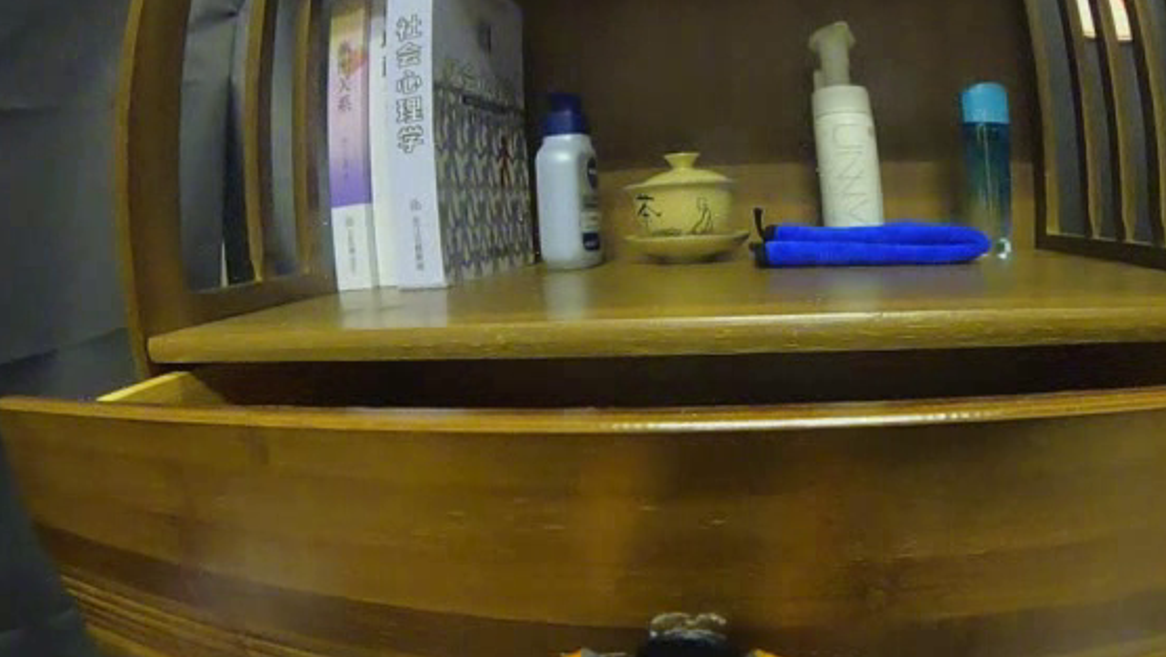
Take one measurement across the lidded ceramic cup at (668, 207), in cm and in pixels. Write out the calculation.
Physical size ≈ 6.9 cm
Opposite edges: (628, 207), (732, 207)
Apparent size = 732 − 628 = 104 px
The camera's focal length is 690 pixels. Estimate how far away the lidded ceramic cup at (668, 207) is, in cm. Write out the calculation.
Distance from the camera = focal length × physical size ÷ apparent size = 690 × 6.9 ÷ 104 = 45.8 cm
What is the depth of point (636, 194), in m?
0.438
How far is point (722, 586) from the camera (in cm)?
14.5
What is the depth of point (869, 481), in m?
0.135
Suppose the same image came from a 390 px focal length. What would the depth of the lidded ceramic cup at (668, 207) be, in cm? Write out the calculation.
Distance from the camera = focal length × physical size ÷ apparent size = 390 × 6.9 ÷ 104 = 25.9 cm
